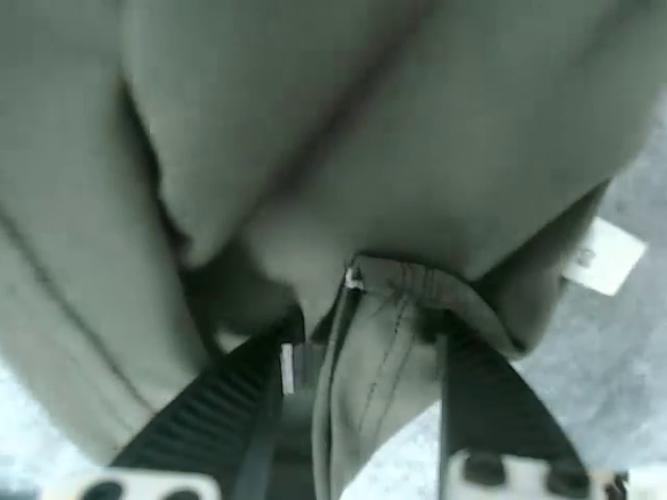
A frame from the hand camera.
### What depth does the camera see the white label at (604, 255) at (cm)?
12.7 cm, roughly.

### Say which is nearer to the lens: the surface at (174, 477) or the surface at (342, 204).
It's the surface at (174, 477).

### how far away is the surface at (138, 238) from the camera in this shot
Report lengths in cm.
Its depth is about 10.4 cm.

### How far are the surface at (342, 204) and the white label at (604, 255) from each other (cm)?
Estimated: 7.4 cm.

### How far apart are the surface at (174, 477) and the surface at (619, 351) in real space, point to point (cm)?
~13.3 cm

